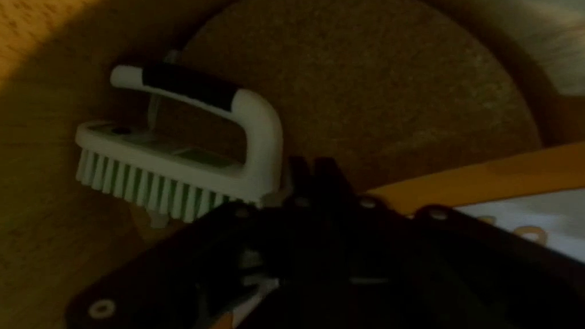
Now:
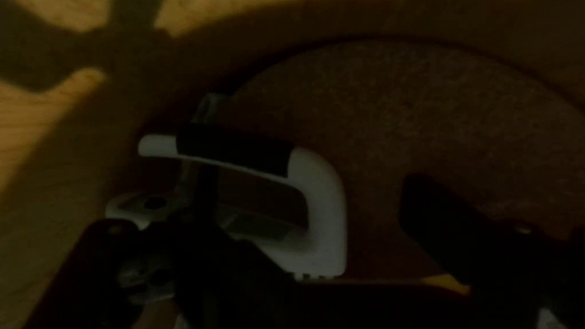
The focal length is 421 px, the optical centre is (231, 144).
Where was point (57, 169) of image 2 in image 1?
[13, 128]
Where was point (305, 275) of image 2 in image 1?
[236, 203]
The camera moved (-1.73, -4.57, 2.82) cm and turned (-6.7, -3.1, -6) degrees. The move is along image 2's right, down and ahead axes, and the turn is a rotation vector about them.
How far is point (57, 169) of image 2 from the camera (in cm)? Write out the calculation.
Match in image 1: (13, 128)
Lens distortion: small
Without the rotation = (13, 128) rotated by (6.7, 3.1, 6) degrees = (44, 58)
Shift in y = 58 − 169 = -111 px
Pixels from centre = 58 − 144 = -86 px
Depth = (focal length × move down − pixels from centre × move ahead) / shift = (421 × (-4.57) − (-86) × 2.82) / (-111) = (-1923.97 − (-242.52)) / (-111) = -1681.45 / (-111) = 15.1 cm
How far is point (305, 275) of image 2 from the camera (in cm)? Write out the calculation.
Match in image 1: (236, 203)
Lens distortion: small
Without the rotation = (236, 203) rotated by (6.7, 3.1, 6) degrees = (255, 155)
Shift in y = 155 − 275 = -120 px
Pixels from centre = 155 − 144 = 11 px
Depth = (focal length × move down − pixels from centre × move ahead) / shift = (421 × (-4.57) − 11 × 2.82) / (-120) = (-1923.97 − 31.02) / (-120) = -1954.99 / (-120) = 16.3 cm
